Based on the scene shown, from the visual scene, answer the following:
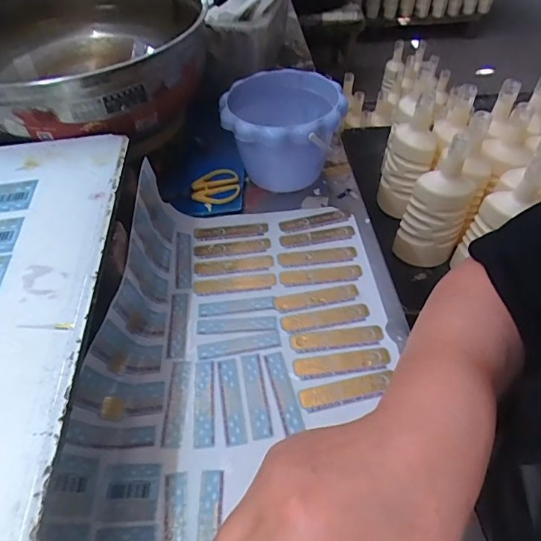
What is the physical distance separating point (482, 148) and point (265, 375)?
593mm

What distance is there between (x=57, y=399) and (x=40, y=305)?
0.270ft

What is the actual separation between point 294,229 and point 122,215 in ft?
0.72

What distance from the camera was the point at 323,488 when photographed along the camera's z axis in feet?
0.58

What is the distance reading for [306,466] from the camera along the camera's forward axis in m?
0.19

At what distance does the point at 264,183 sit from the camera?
0.63 m

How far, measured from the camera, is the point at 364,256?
1.702 ft

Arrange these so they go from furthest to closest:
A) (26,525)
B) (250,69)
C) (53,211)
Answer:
(250,69) > (53,211) > (26,525)

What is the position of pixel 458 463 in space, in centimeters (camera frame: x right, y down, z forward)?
(8.2, 8.4, 19.2)

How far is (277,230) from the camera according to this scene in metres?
0.56

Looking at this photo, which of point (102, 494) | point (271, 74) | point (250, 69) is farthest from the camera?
point (250, 69)

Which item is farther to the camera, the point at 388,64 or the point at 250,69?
the point at 388,64

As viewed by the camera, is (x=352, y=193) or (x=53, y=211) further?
(x=352, y=193)

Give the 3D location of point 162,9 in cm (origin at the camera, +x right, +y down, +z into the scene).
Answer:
(-15.1, -36.4, 61.5)

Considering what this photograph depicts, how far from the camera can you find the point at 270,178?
0.61 m

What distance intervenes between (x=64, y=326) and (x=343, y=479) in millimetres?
228

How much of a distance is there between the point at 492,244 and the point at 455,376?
0.499ft

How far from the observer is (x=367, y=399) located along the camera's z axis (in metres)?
0.40

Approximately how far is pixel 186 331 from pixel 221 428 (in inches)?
4.46

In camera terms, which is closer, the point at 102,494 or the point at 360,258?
the point at 102,494

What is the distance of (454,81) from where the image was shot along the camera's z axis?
164.5 centimetres

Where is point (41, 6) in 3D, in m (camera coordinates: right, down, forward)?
(-0.300, -0.346, 0.577)

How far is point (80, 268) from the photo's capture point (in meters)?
0.35
